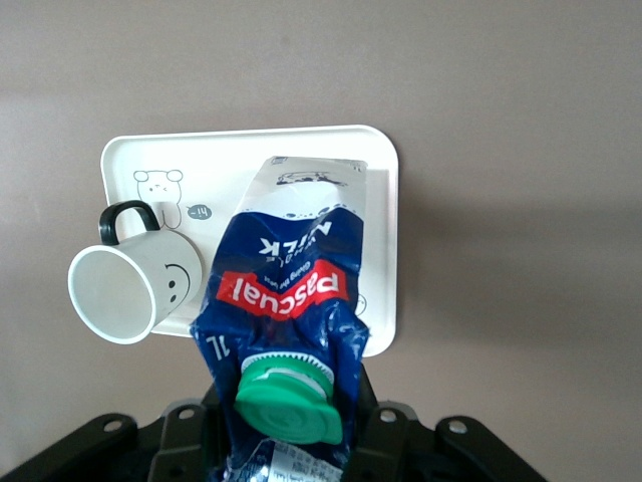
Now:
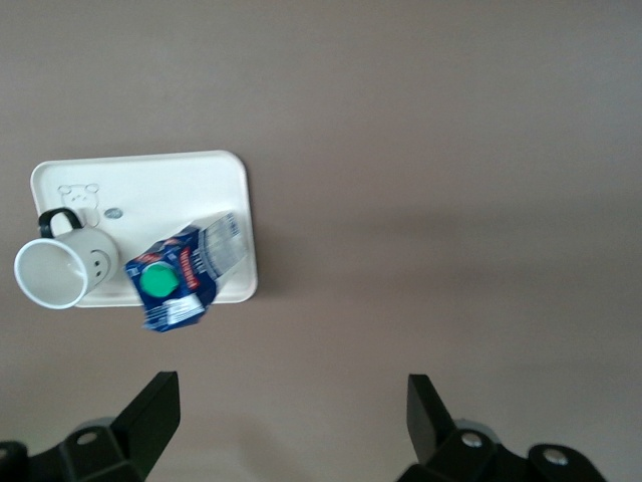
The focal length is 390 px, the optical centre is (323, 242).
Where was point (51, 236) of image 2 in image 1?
[115, 241]
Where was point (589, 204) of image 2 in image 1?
out of view
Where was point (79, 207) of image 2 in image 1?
[157, 201]
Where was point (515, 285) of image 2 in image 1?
out of view
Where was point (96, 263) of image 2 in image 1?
[171, 284]
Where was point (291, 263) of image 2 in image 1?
[454, 307]
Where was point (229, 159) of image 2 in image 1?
[375, 138]
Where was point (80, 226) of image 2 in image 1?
[156, 227]
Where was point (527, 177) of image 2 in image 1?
out of view
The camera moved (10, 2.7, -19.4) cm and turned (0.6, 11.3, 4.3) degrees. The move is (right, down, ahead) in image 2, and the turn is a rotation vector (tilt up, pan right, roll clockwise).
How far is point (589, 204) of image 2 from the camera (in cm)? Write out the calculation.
In image 1: out of view, so can't triangulate
Depth ≈ 52.7 cm
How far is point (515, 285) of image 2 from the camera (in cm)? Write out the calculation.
In image 1: out of view, so can't triangulate
Depth ≈ 56.5 cm
